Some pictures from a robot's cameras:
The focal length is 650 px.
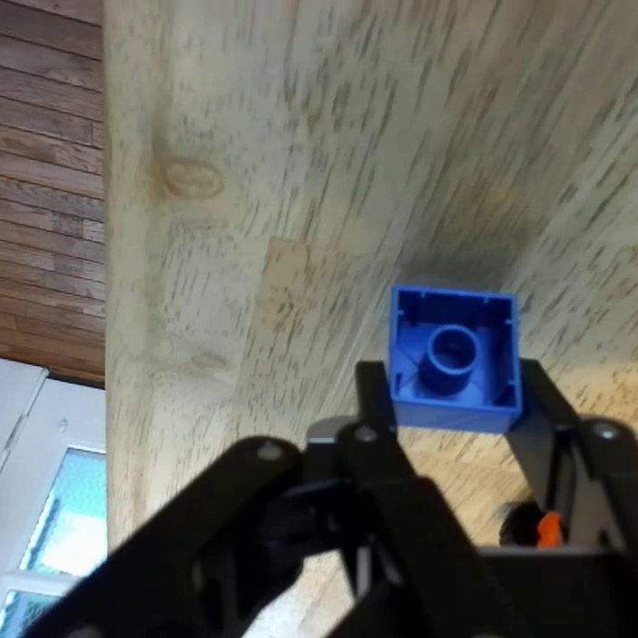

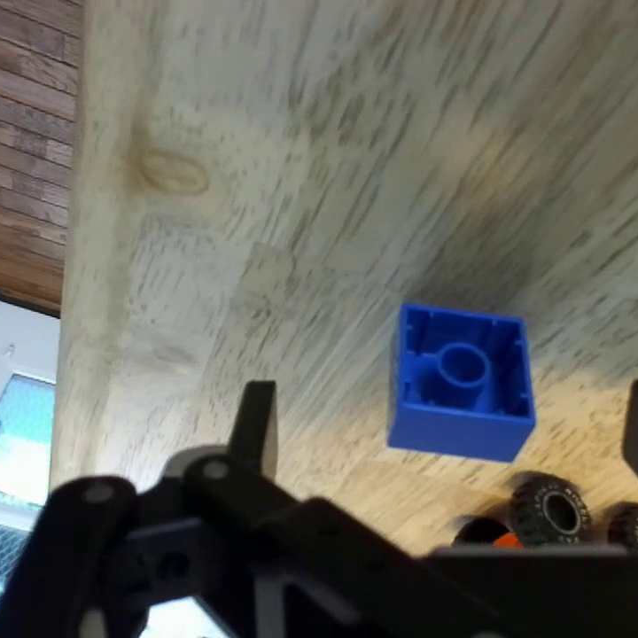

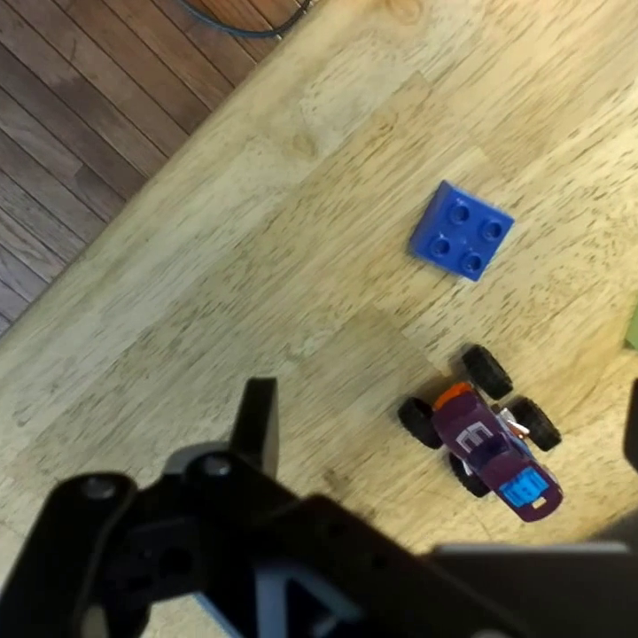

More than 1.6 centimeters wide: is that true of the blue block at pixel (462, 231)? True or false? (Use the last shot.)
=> true
